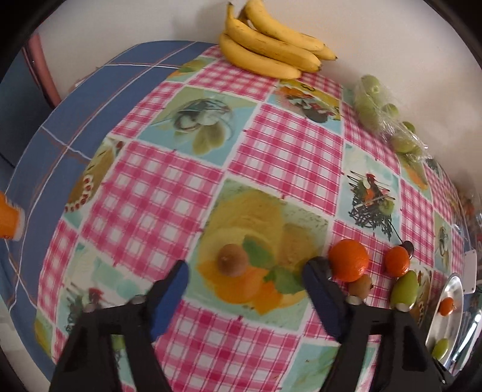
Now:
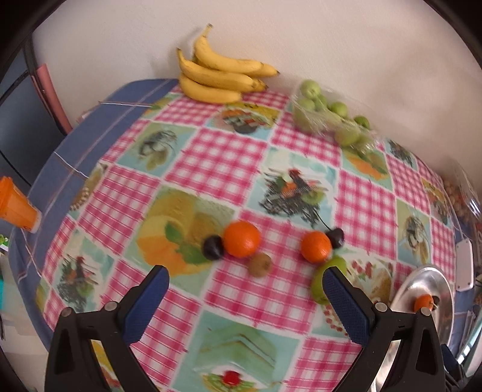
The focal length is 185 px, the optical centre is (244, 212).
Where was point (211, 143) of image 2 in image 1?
[283, 127]
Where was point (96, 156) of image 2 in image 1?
[102, 128]
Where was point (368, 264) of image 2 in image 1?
[419, 272]
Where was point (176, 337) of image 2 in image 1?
[269, 379]
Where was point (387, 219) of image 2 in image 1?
[429, 230]
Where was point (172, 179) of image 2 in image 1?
[240, 170]
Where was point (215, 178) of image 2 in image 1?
[298, 176]
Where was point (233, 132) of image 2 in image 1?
[304, 117]
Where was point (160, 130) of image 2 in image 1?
[202, 97]
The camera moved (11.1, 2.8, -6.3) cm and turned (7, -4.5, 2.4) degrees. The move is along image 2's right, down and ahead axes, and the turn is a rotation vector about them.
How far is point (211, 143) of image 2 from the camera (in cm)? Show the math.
Match in image 1: (283, 127)
Lens distortion: too large to triangulate
Estimated depth: about 27.6 cm
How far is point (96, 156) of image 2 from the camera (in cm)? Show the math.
Match in image 1: (102, 128)
Lens distortion: too large to triangulate
Estimated depth: about 26.9 cm
